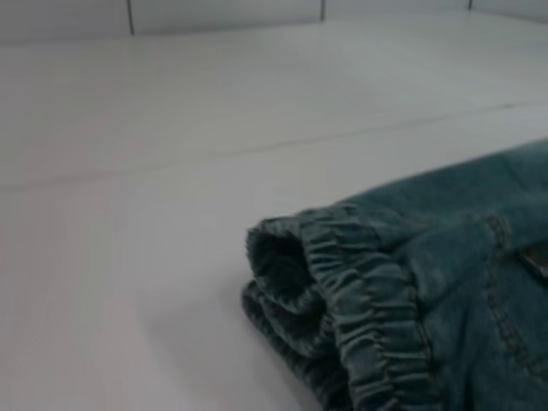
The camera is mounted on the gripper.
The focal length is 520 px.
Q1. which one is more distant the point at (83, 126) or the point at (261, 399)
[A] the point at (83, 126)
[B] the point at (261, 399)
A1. A

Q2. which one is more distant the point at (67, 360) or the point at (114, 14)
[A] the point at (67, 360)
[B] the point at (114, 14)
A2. B

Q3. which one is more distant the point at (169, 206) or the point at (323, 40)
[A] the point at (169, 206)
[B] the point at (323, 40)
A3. B

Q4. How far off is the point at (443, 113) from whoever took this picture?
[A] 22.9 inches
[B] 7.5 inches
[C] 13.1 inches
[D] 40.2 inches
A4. A

